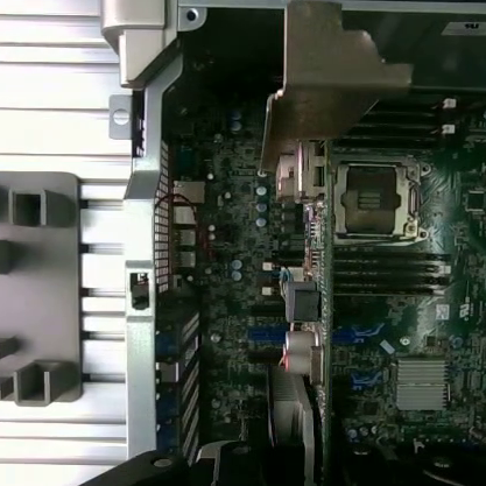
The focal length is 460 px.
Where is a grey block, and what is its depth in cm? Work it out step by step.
Position in the image: (46, 382)
Opposite edges: (13, 383), (81, 383)
Size in pixels = 81 - 13 = 68 px
Real size ~ 5.7 cm
Depth = focal length * real size / size in pixels = 460 * 5.7 / 68 = 38.6 cm
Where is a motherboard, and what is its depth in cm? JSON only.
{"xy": [423, 322], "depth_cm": 39.8}
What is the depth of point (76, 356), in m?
0.415
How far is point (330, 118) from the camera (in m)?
0.108
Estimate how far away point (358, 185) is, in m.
0.385
